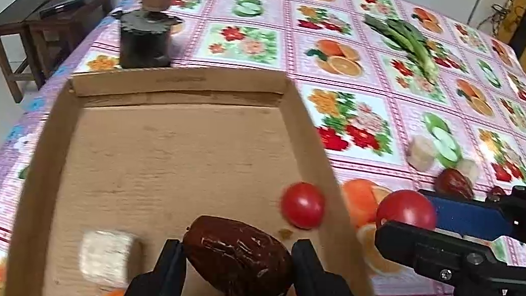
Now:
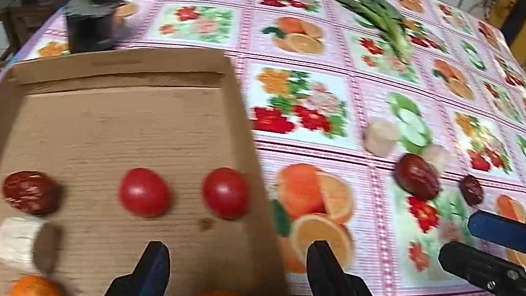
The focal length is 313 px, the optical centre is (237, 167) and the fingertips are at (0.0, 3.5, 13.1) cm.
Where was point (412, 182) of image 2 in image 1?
[452, 193]
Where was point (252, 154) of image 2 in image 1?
[326, 170]
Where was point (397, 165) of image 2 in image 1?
[437, 179]
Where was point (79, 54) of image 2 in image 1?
[142, 69]
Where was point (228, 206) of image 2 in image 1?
[309, 218]
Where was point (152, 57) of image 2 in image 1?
[216, 75]
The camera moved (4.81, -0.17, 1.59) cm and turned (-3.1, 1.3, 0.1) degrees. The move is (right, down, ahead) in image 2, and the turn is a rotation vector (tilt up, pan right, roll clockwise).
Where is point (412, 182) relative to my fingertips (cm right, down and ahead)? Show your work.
In image 1: (452, 193)
Lens distortion: too large to triangulate
Estimated depth ≈ 22.6 cm
Right of the camera ≈ 14.3 cm
Down from the camera ≈ 1.2 cm
Offset = (right, down, depth) − fingertips = (14.3, 1.2, 22.6) − (0.0, 3.5, 13.1) = (14.3, -2.3, 9.5) cm
Between the fingers? no
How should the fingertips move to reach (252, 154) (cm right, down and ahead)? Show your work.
In image 1: (326, 170)
Lens distortion: small
Without the rotation = (326, 170) rotated by (3.1, -1.3, -0.1) degrees = (318, 153)
Shift in x = 318 − 252 = 66 px
Pixels from centre = 318 − 237 = 81 px
Depth = (focal length × move right − pixels from centre × move ahead) ÷ shift = (313 × 4.81 − 81 × 1.59) ÷ 66 = (1505.53 − 128.79) ÷ 66 = 1376.74 ÷ 66 = 20.9 cm
Right of the camera = (x − centre x) × depth ÷ focal length = (252 − 237) × 20.9 ÷ 313 = 1.0 cm
Down from the camera = (y − centre y) × depth ÷ focal length = (154 − 167) × 20.9 ÷ 313 = -0.9 cm
Offset = (right, down, depth) − fingertips = (1.0, -0.9, 20.9) − (0.0, 3.5, 13.1) = (1.0, -4.4, 7.8) cm
Between the fingers? no
